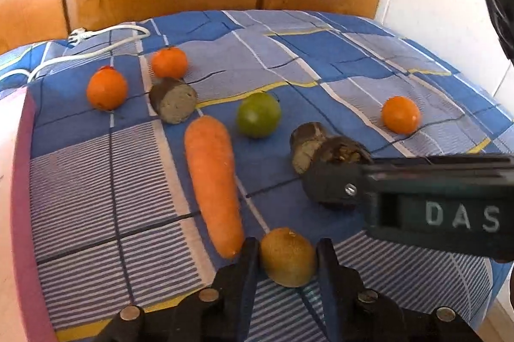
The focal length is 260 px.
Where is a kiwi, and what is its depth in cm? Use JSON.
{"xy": [287, 256], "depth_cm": 10.9}
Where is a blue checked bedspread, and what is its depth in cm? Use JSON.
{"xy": [373, 59], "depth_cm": 34.5}
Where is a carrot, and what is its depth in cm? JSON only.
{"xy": [214, 184], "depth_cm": 13.1}
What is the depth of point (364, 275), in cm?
12.6
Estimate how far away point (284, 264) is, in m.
0.109
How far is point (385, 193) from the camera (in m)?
0.062
